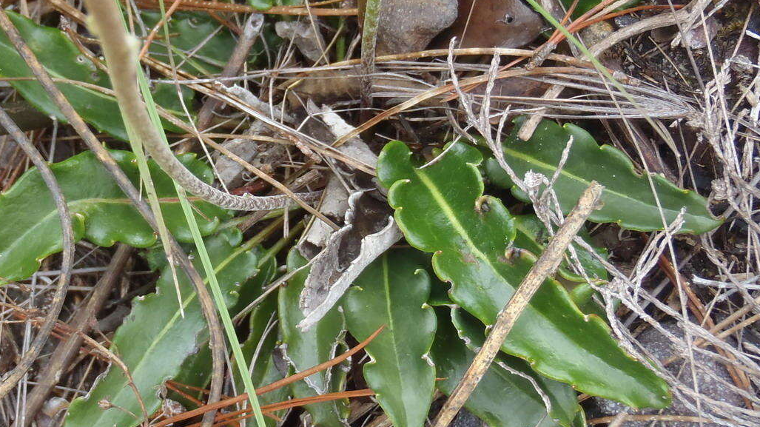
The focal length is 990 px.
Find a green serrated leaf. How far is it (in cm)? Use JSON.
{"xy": [498, 272], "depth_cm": 20.4}
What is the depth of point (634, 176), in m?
0.212
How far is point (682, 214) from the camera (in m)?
0.204
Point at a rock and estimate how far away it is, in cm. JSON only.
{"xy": [691, 380], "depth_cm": 20.9}
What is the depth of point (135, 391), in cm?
21.3
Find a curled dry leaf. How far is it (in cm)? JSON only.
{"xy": [347, 255], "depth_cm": 22.4}
